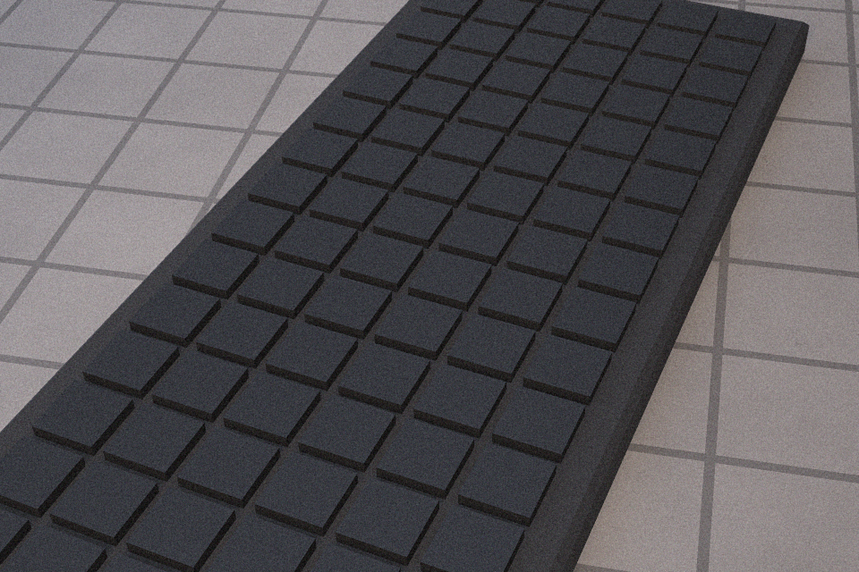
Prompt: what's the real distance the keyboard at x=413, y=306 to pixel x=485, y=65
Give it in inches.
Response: approx. 4.5 in

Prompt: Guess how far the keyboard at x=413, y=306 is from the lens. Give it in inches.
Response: approx. 12.5 in

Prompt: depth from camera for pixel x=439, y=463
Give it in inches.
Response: approx. 11.0 in

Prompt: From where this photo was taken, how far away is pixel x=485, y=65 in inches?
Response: approx. 15.9 in

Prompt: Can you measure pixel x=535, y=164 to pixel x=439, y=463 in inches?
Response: approx. 4.5 in

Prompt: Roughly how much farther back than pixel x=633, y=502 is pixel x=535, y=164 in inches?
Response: approx. 2.8 in

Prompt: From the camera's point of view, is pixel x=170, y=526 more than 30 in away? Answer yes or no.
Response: no

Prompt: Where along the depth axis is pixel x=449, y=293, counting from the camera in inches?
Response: approx. 12.6 in

